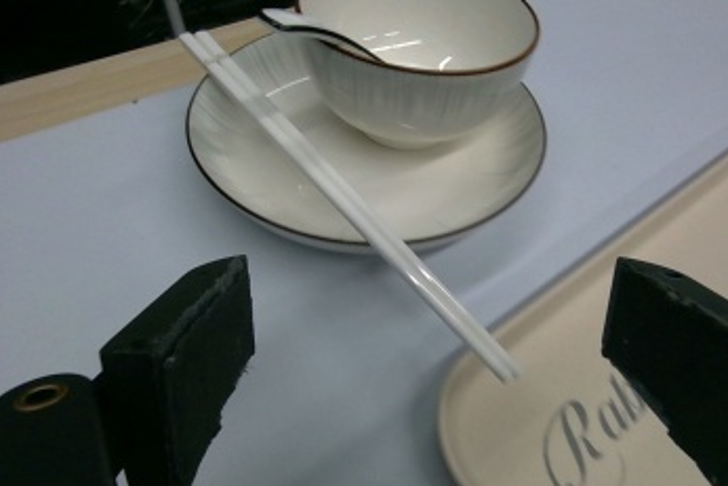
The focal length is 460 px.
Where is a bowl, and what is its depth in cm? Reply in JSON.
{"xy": [453, 47], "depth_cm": 25.6}
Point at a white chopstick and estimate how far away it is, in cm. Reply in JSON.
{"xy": [236, 83], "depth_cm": 23.1}
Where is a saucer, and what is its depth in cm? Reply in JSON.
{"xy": [440, 188], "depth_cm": 23.8}
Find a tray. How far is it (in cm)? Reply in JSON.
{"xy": [554, 438], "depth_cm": 17.1}
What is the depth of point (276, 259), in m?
0.21
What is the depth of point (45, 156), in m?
0.25
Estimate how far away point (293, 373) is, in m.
0.18
